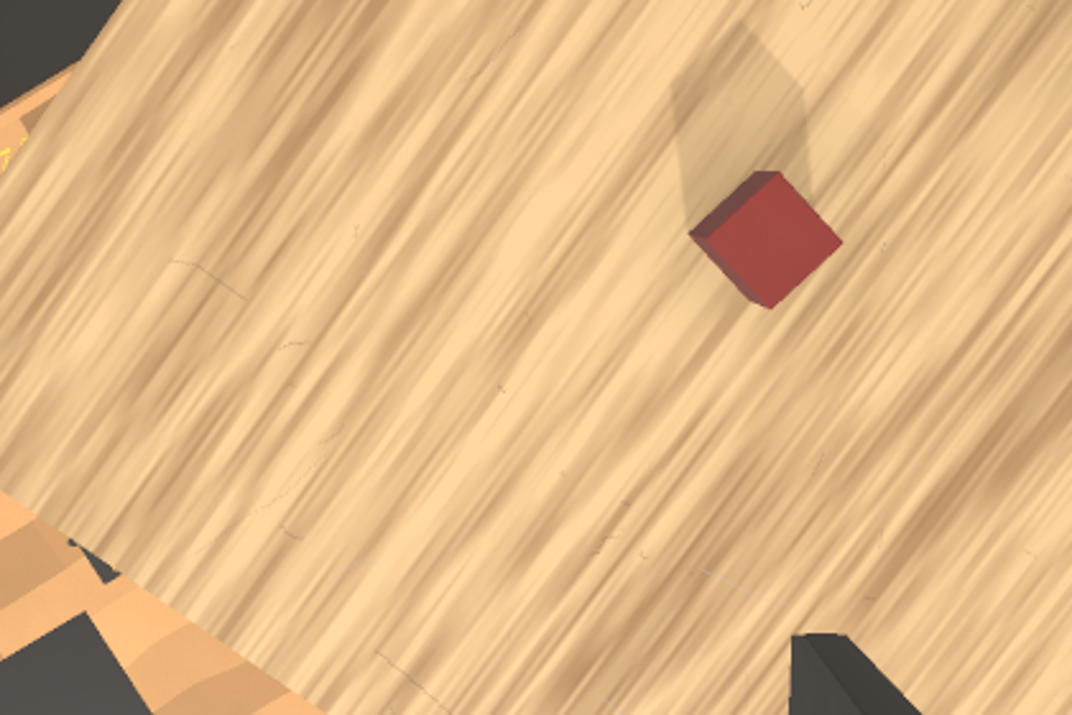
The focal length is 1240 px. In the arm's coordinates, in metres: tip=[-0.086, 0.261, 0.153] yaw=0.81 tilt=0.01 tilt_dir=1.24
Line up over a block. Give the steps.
Block: at (766, 238)
Going straight down, the gripper lands at: (422, 373)
Offset right in the image ≈ 0.099 m
Offset up in the image ≈ 0.046 m
Image right, in the arm's axes = (cos(yaw), sin(yaw)) = (cos(0.81), sin(0.81)) = (0.689, 0.724)
Image up, in the arm's axes = (-sin(yaw), cos(yaw)) = (-0.724, 0.689)
Move = offset right * image right + offset up * image up = 0.099 * (0.689, 0.724) + 0.046 * (-0.724, 0.689) = (0.035, 0.103) m
New position = tip + move = (-0.086, 0.261) + (0.035, 0.103) = (-0.051, 0.364) m
Length of the move = sqrt(0.035^2 + 0.103^2) = 0.109 m
Lined up already (within 0.02 m)? 0.109 >= 0.02, so no
